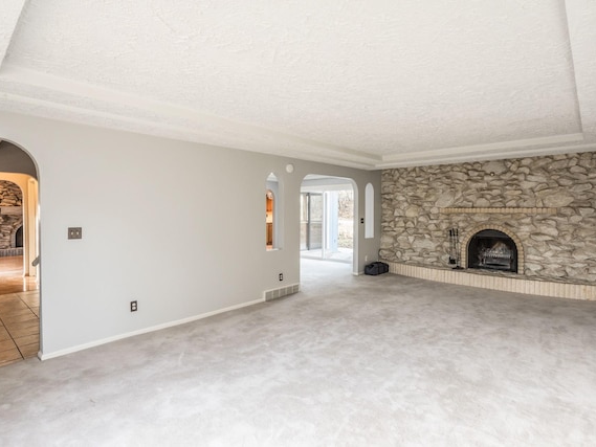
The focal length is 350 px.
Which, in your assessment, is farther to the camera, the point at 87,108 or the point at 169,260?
the point at 169,260

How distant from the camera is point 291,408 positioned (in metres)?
2.41

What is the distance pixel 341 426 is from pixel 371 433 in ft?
0.61

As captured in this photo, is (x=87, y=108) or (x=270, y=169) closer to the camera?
(x=87, y=108)

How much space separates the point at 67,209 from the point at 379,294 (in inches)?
170

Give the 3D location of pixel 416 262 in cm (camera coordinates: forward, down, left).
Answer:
(709, 79, -243)

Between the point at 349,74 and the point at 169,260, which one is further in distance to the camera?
the point at 169,260

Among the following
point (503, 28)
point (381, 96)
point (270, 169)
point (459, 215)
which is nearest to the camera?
point (503, 28)

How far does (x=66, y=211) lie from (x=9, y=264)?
24.0 feet

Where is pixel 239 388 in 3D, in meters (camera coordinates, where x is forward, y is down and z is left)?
(2.67, 1.26, 0.44)

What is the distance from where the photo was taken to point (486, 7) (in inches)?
61.9

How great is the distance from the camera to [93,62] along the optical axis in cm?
220

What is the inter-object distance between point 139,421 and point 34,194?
6.67 metres

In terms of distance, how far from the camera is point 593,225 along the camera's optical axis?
16.9ft

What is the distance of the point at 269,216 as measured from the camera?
389 inches

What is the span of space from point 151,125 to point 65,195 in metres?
1.03

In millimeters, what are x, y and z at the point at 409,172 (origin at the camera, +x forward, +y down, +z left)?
(7139, -1059, -2298)

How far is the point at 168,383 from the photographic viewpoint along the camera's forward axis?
2.77 m

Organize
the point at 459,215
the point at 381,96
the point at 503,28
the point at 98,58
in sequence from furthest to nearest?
the point at 459,215 > the point at 381,96 > the point at 98,58 > the point at 503,28

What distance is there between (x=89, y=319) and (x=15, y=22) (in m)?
2.78

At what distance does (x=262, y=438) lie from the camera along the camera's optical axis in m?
2.11

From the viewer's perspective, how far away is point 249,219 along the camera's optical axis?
4.94 meters

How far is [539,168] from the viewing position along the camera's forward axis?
555cm
